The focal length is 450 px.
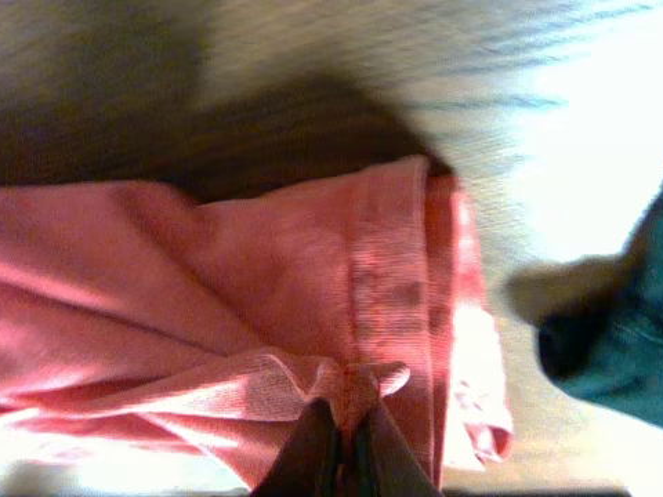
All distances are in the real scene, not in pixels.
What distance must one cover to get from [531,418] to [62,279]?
245 millimetres

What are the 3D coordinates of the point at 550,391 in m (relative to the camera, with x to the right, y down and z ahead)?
(0.115, 0.075, 0.232)

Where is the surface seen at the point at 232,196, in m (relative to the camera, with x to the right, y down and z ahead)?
(-0.036, -0.019, 0.167)

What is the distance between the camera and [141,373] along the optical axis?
154mm

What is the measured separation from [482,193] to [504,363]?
0.354 feet

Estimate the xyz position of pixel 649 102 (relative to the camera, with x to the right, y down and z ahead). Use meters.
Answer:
(0.090, -0.041, 0.123)

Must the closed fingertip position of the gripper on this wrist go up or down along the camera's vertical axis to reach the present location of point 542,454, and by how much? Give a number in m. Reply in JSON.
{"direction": "down", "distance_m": 0.099}

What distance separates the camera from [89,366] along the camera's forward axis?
15.4 centimetres

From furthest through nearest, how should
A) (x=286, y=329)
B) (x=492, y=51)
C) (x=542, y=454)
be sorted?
(x=542, y=454)
(x=286, y=329)
(x=492, y=51)

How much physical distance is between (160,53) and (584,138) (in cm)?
12.9

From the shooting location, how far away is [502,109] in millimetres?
130

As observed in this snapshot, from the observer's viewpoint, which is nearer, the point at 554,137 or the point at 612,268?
the point at 554,137

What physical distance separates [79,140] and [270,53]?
78 millimetres

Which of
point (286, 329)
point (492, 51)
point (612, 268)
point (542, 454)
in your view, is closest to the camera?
point (492, 51)

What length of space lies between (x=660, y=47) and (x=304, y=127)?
0.10 m

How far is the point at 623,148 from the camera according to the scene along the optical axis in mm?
133

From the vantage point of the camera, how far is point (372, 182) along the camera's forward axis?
0.444 feet

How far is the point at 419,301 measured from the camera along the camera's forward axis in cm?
13.1

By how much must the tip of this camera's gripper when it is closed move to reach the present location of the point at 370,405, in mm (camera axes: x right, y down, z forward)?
(5, -6, -13)

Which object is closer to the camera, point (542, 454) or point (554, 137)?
point (554, 137)

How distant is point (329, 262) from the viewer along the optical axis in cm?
13.7

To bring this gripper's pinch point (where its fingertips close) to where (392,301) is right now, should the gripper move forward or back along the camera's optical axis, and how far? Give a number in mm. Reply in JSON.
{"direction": "forward", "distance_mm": 37}

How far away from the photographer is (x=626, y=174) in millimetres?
139

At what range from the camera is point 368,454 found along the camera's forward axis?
0.06 meters

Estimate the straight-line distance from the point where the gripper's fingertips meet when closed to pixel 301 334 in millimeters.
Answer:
50

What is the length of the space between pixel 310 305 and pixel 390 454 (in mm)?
79

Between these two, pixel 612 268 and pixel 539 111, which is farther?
pixel 612 268
